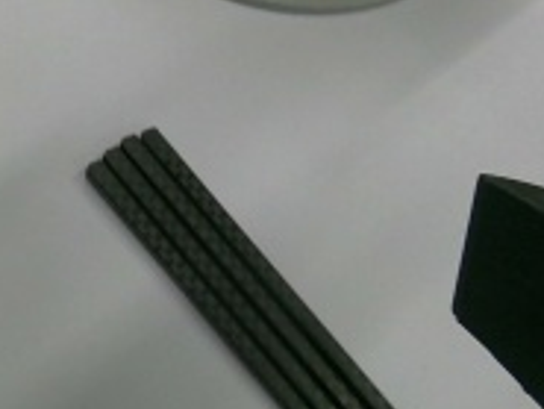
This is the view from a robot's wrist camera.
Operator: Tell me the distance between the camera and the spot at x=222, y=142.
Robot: 20 cm
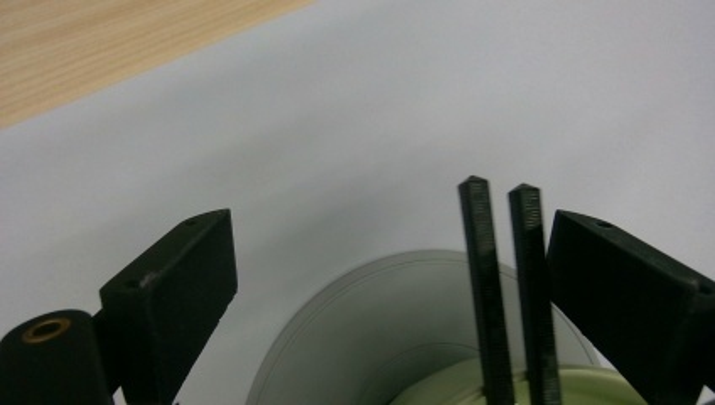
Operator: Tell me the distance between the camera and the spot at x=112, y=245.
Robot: 14 cm
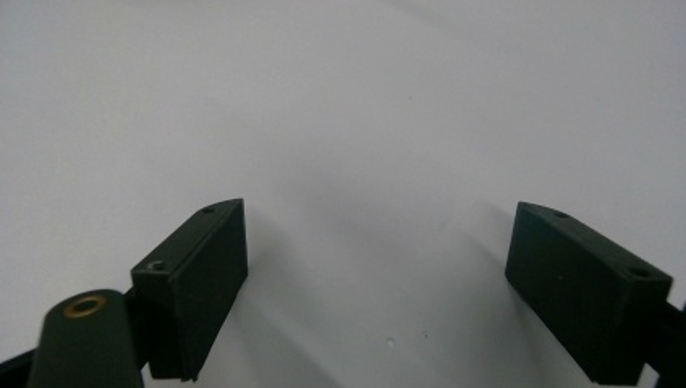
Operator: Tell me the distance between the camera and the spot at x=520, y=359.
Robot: 9 cm
